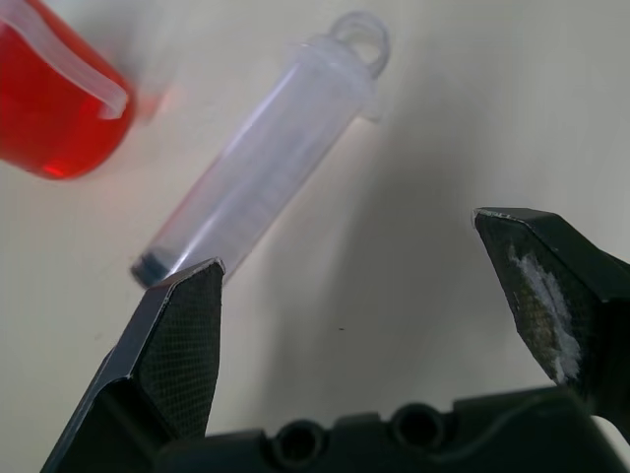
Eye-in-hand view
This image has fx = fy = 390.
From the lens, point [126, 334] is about 3in away.
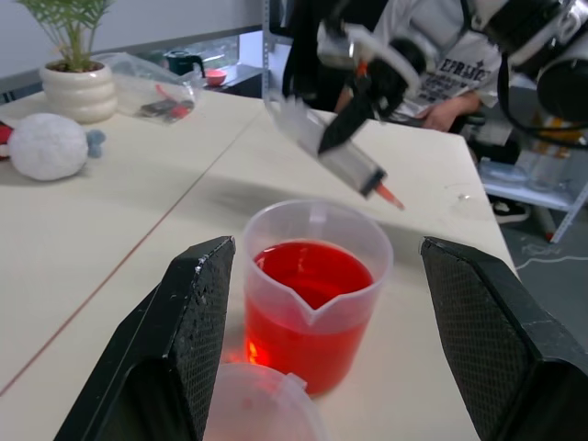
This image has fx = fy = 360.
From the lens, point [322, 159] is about 14in away.
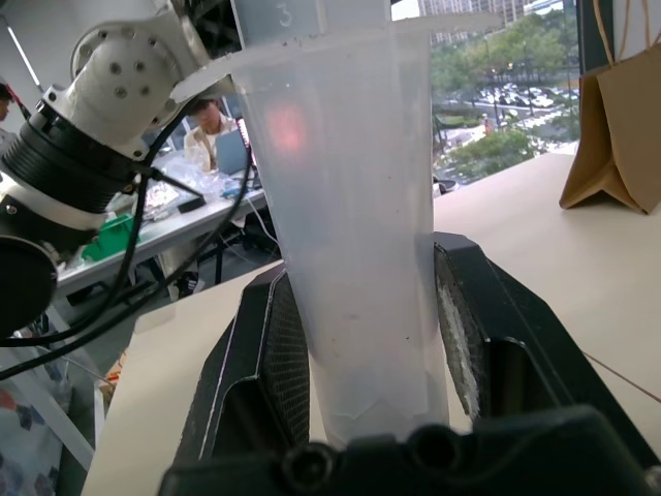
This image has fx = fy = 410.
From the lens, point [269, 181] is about 3in away.
